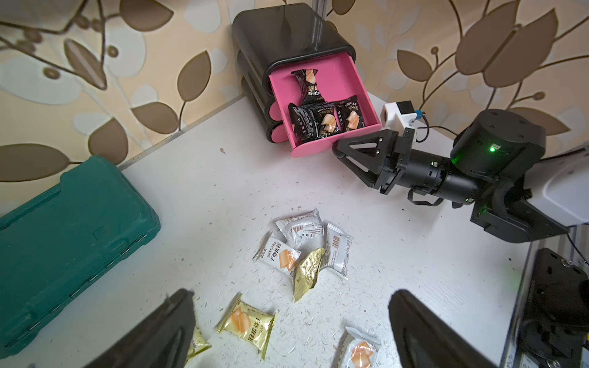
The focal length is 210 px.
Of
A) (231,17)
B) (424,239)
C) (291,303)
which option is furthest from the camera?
(231,17)

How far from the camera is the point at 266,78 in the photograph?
0.357m

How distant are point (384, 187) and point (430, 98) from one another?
0.410 meters

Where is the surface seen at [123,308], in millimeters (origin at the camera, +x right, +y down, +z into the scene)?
(-259, 179, 312)

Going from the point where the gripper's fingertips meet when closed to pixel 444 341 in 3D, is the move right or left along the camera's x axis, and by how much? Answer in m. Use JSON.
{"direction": "right", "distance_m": 0.047}

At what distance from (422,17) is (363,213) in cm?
47.2

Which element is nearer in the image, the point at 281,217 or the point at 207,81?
the point at 281,217

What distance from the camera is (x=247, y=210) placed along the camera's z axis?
405mm

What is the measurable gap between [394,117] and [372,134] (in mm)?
59

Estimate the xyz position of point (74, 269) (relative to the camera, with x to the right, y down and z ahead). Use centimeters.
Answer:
(-30.8, 11.4, 28.7)

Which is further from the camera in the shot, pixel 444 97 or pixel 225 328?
pixel 444 97

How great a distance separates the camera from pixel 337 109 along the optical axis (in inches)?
15.35

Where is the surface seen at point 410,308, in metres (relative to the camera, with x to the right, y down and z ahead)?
(0.046, 0.046, 0.081)

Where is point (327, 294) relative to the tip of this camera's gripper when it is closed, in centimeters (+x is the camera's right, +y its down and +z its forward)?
(5.5, 12.1, 24.2)

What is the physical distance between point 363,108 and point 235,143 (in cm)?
29.3

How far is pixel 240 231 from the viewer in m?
0.383

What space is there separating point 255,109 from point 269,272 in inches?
14.77

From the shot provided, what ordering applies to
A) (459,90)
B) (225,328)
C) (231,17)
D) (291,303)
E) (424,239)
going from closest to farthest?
(225,328) → (291,303) → (424,239) → (231,17) → (459,90)

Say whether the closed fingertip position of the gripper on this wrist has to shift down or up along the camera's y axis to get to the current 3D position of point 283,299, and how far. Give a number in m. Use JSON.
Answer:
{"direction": "down", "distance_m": 0.125}

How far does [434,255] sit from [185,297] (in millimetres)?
430

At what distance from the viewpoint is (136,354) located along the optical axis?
0.203ft

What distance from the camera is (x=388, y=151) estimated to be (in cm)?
30.4

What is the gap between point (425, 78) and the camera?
566 mm

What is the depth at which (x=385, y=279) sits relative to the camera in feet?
1.159

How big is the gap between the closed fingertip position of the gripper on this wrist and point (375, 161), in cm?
26.3

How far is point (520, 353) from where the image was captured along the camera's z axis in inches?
12.08
